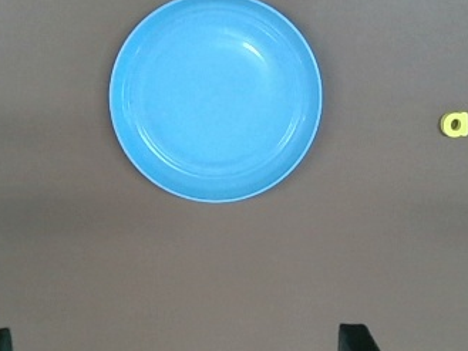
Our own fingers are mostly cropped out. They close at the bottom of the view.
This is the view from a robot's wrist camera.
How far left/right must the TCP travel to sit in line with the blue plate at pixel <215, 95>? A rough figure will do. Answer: From here, 1 centimeter right.
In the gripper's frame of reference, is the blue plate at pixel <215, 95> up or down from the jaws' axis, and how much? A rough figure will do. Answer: Shift 6 centimeters up.
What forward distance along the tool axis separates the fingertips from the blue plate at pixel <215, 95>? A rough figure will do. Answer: Around 38 centimeters forward.
